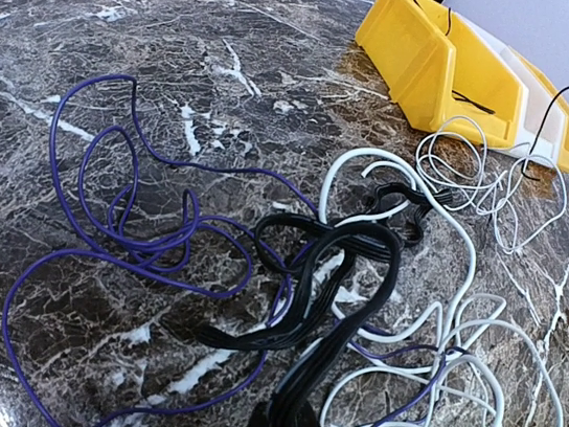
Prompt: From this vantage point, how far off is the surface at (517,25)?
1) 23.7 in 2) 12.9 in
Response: 1

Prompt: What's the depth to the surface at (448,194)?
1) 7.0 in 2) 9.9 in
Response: 2

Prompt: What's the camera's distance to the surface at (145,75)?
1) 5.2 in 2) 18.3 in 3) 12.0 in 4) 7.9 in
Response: 4

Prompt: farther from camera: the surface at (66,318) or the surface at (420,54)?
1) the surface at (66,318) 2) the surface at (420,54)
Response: 2

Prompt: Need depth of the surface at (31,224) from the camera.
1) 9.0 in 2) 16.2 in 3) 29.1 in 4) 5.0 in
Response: 4

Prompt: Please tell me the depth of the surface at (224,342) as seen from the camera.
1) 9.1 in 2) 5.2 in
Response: 2

